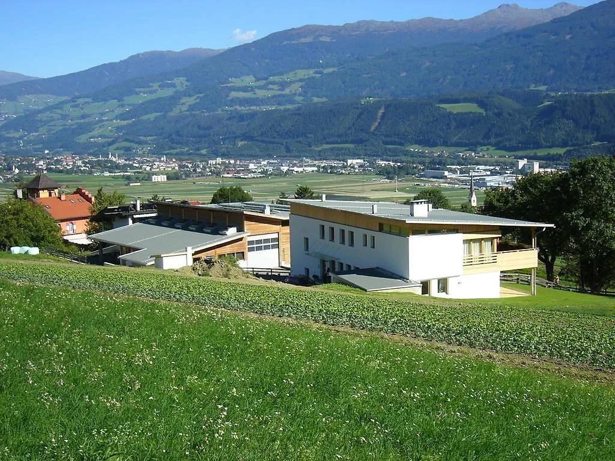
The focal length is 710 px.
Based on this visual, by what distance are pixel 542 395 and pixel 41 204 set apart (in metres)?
75.2

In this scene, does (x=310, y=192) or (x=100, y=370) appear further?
(x=310, y=192)

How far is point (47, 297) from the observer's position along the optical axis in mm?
17984

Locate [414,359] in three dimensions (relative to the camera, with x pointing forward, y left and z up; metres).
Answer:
(14.24, -2.14, -2.59)

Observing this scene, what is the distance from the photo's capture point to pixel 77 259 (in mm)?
45125

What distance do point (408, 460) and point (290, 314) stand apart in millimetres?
10805

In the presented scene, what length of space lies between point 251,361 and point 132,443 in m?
4.17

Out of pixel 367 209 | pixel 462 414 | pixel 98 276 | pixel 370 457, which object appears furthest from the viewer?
pixel 367 209

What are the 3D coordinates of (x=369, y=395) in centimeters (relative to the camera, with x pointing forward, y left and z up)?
(1120, -97, -260)

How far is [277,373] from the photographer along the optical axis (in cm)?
1192

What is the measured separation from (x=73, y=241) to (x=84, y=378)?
6817 cm

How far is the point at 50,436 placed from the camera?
27.7 ft

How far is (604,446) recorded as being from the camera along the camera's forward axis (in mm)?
10500

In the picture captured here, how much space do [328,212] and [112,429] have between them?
95.3 feet

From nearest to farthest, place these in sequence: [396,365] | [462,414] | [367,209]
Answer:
[462,414] → [396,365] → [367,209]

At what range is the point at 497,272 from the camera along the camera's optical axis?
114 ft

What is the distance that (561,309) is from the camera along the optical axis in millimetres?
25594

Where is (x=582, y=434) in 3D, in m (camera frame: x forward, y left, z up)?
(10.90, -4.21, -3.12)

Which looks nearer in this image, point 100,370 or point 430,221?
point 100,370

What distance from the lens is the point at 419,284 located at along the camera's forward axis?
3130 cm

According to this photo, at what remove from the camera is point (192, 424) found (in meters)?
9.29

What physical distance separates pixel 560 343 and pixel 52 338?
1217 cm

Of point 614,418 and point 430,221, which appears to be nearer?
point 614,418
